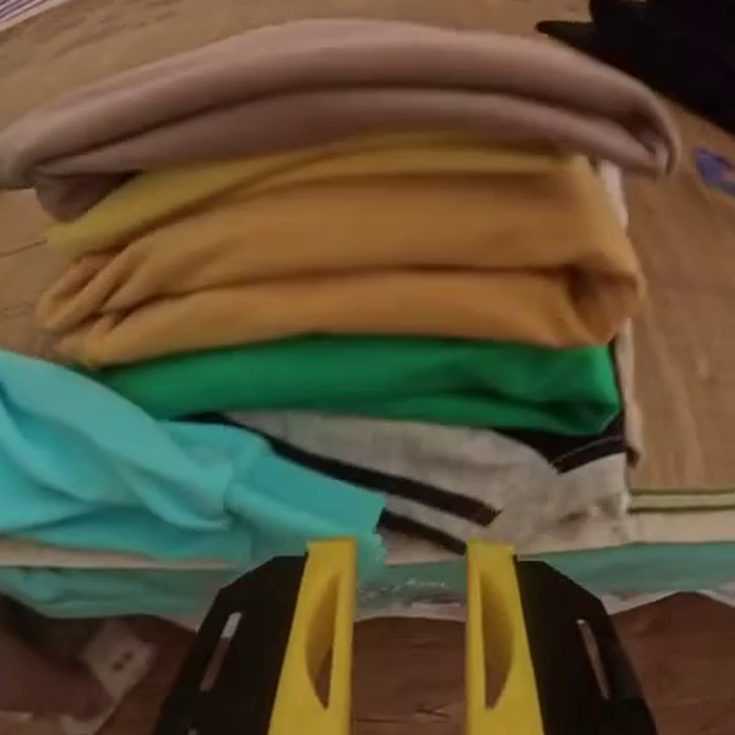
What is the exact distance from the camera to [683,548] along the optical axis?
27.6 cm

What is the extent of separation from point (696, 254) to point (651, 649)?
0.763 metres

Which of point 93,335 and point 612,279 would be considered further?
point 93,335

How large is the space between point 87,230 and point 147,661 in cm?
84.3

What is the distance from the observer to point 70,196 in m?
0.221

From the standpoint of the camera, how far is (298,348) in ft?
0.766

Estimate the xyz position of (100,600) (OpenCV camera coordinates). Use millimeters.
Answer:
(-217, 166, 308)

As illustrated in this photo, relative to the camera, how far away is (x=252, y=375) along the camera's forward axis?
0.240m

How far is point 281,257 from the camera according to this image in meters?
0.208

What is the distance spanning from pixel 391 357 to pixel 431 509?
0.323 feet

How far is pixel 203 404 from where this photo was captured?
25.5 centimetres

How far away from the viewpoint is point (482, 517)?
10.05 inches

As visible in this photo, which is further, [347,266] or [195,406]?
[195,406]

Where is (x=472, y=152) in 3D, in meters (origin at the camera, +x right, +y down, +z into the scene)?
(0.040, -0.090, 0.190)

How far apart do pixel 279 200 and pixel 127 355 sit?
0.384ft

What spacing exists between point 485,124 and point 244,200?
110mm

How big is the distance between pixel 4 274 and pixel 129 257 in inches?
14.69

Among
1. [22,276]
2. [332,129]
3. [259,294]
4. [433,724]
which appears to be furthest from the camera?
[433,724]

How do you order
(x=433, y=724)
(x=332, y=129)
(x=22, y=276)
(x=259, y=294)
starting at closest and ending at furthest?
(x=332, y=129) < (x=259, y=294) < (x=22, y=276) < (x=433, y=724)

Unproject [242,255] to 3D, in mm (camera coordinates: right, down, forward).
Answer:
(-54, -51, 212)

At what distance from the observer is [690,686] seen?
0.662 m

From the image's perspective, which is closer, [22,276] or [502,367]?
[502,367]

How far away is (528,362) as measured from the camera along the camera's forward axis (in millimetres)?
223
